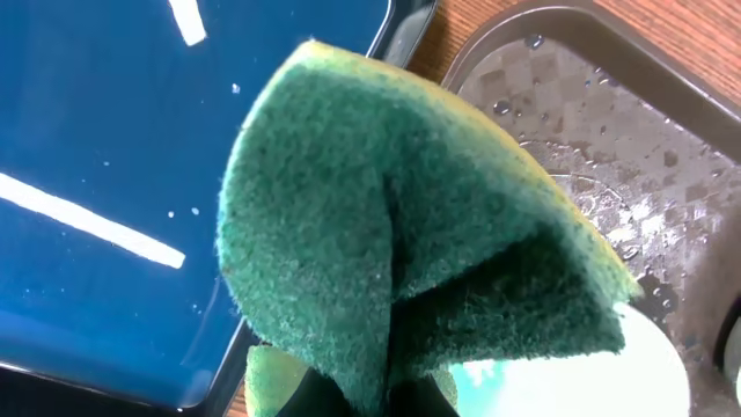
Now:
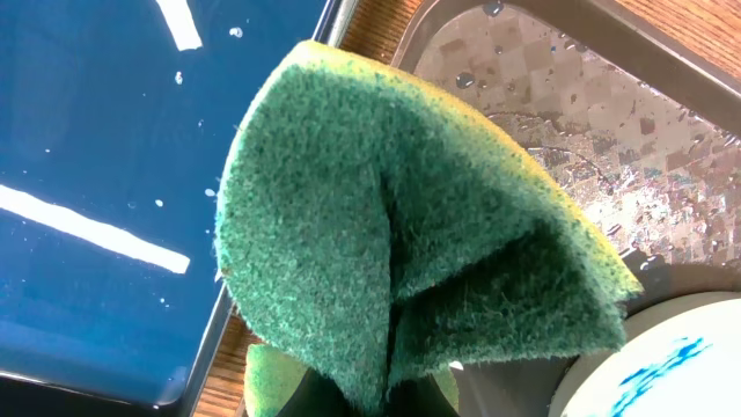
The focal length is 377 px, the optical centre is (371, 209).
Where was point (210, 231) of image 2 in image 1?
hidden
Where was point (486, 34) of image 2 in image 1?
[526, 66]
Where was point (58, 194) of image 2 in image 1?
[101, 198]
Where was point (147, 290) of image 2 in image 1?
[179, 295]
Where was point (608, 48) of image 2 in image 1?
[639, 85]
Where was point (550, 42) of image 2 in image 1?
[585, 76]
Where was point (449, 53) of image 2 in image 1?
[489, 82]
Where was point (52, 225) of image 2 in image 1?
[93, 228]
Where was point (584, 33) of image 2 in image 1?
[617, 69]
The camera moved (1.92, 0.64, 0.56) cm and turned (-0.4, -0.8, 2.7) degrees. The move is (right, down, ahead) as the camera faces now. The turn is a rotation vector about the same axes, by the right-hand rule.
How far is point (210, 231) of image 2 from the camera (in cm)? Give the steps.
Match in image 1: hidden, so can't triangulate
Estimated depth: about 17.9 cm
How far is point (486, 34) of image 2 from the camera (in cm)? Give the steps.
Match in image 1: (526, 66)
Lens distortion: small
With the camera's turn undone = (526, 66) rotated by (0.4, 0.8, -2.7) degrees = (526, 55)
Shift in x = 526 - 486 = 40 px
Pixels from centre = 526 - 371 = 155 px
Depth = (focal length * move right - pixels from centre * move ahead) / shift = (377 * 1.92 - 155 * 0.56) / 40 = (723.84 - 86.8) / 40 = 637.04 / 40 = 15.9 cm
